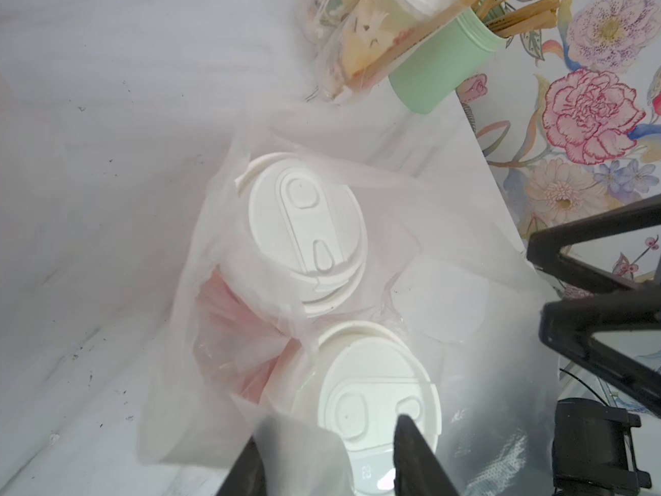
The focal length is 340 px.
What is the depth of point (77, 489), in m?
0.235
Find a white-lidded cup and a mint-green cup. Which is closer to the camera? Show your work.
White-lidded cup: pixel (307, 226), depth ~ 17.7 cm
Mint-green cup: pixel (449, 57), depth ~ 48.7 cm
Comparison: 17.7 < 48.7
Closer to the camera: white-lidded cup
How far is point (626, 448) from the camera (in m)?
0.324
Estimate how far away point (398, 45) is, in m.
0.392
